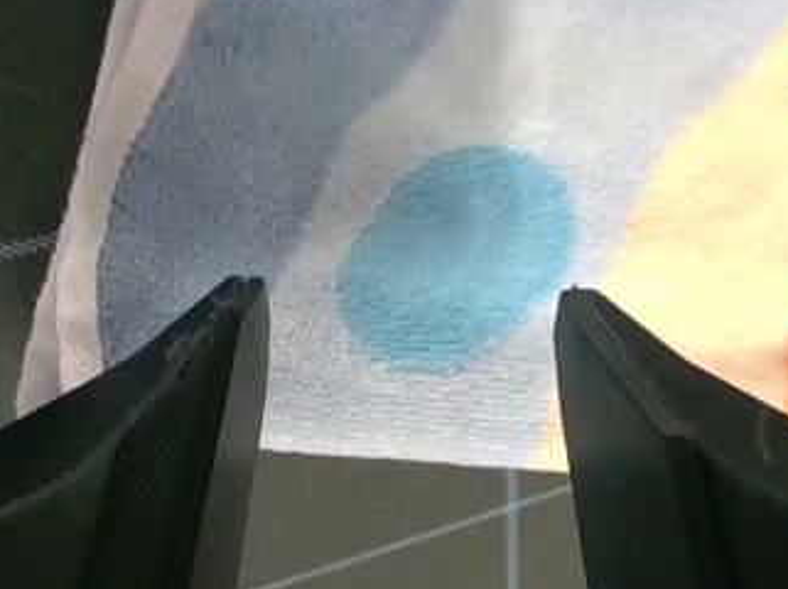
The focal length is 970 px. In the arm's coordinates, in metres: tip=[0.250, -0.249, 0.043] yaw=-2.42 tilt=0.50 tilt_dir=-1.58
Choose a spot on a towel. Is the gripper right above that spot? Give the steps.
Towel: at (627, 160)
Going straight down, the gripper lands at: (370, 241)
Gap right in the picture ~ 0.048 m
Gap up in the picture ~ 0.009 m
Picture right, in the arm's axes = (cos(yaw), sin(yaw)) = (cos(-2.42), sin(-2.42)) = (-0.751, -0.661)
Picture up, in the arm's axes = (-sin(yaw), cos(yaw)) = (0.661, -0.751)
Move = gap right * picture right + gap up * picture up = 0.048 * (-0.751, -0.661) + 0.009 * (0.661, -0.751) = (-0.030, -0.038) m
Target = tip + move = (0.250, -0.249) + (-0.030, -0.038) = (0.220, -0.287) m
Length of the move = sqrt((-0.030)**2 + (-0.038)**2) = 0.048 m
Lined up (within 0.02 m)? 0.048 >= 0.02, so no
